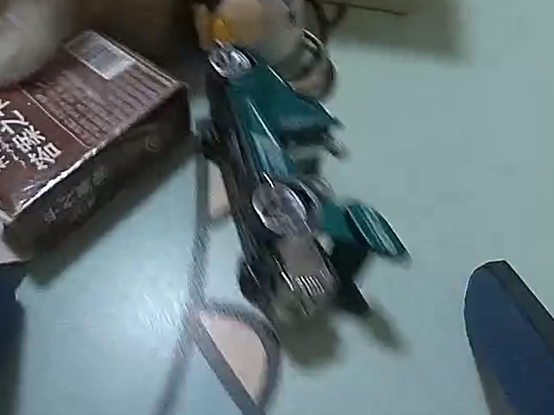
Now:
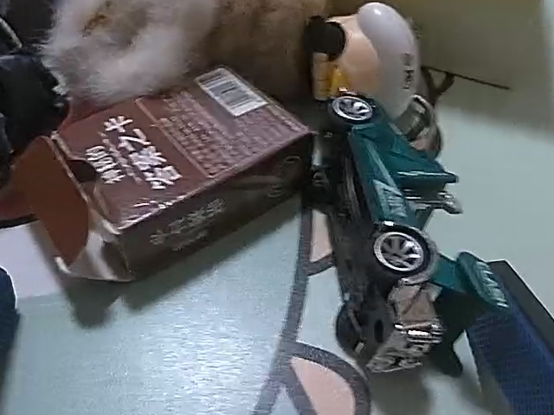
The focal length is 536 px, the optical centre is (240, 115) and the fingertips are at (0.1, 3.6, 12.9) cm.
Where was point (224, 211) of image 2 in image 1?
[109, 175]
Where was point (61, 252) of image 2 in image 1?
out of view
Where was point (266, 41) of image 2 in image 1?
[131, 3]
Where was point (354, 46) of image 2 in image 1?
out of view
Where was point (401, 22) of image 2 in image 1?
out of view
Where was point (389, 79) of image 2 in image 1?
[272, 23]
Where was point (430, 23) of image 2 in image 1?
out of view
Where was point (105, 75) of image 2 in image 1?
out of view
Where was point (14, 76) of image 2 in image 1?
out of view
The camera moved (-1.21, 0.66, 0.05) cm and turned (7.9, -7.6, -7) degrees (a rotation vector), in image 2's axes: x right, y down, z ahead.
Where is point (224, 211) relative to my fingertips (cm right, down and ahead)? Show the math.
Match in image 1: (109, 175)
Lens distortion: small
Without the rotation = (109, 175) rotated by (-7.9, 7.6, 7) degrees = (169, 237)
Disparity in x = 169 - 224 = -55 px
Pixels from centre = 169 - 240 = -71 px
Depth = (focal length × move right - pixels from centre × move ahead) / disparity = (536 × (-1.21) - (-71) × 0.05) / (-55) = (-648.56 - (-3.55)) / (-55) = -645.01 / (-55) = 11.7 cm
Right of the camera = (x - centre x) × depth / focal length = (224 - 240) × 11.7 / 536 = -0.3 cm
Down from the camera = (y - centre y) × depth / focal length = (211 - 115) × 11.7 / 536 = 2.1 cm
From the fingertips = (right, down, depth) - fingertips = (-0.3, 2.1, 11.7) - (0.1, 3.6, 12.9) = (-0.4, -1.5, -1.2) cm
Would closing now pinch that exact spot? maybe
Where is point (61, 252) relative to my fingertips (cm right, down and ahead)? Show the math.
Match in image 1: out of view, so can't triangulate
Depth ≈ 11.4 cm
Right of the camera ≈ -4.1 cm
Down from the camera ≈ 3.1 cm
From the fingertips = (right, down, depth) - fingertips = (-4.1, 3.1, 11.4) - (0.1, 3.6, 12.9) = (-4.2, -0.5, -1.5) cm
Would closing now pinch that exact spot? maybe
